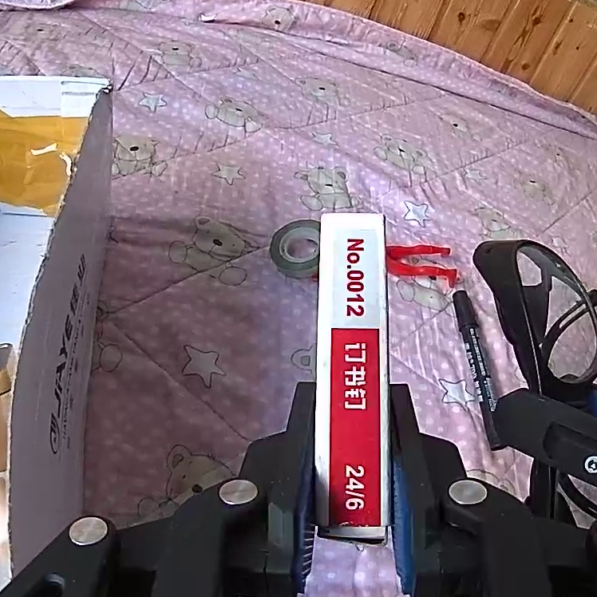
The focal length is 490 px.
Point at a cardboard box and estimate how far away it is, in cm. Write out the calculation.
Position in the image: (352, 348)
Endpoints: (316, 377), (388, 377)
Span in pixels = 388 - 316 = 72 px
True span ≈ 1.4 cm
Depth = focal length * true span / span in pixels = 490 * 1.4 / 72 = 9.5 cm
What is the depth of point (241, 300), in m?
0.338
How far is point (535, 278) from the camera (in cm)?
18.4
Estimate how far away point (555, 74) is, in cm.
70.1
